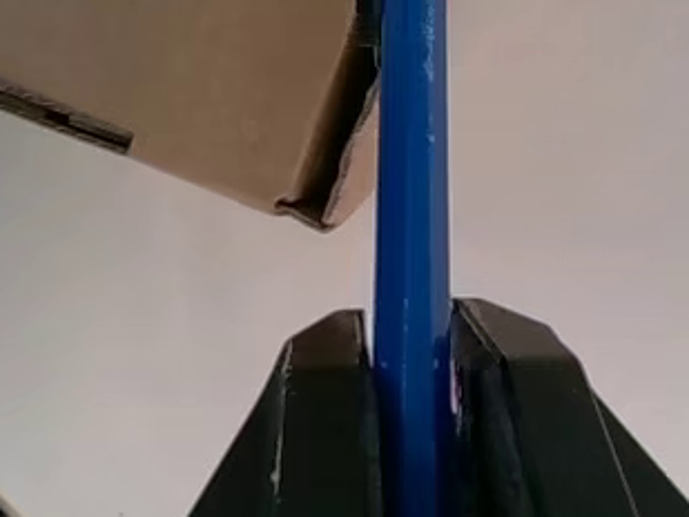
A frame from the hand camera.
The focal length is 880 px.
<question>What's the range from the camera to the surface at (79, 469)? [mm] Just the number.</question>
<answer>232</answer>
<question>Roughly how far is the surface at (496, 359) from the surface at (161, 67) in the actual scene? [mm] Just the number.</question>
<answer>92</answer>
<question>How much distance separates the camera from the surface at (496, 359)? [mm] Just the number.</question>
<answer>75</answer>
<question>Give the depth of the surface at (161, 67) relative to the camera. [mm] Just the number.</question>
<answer>145</answer>
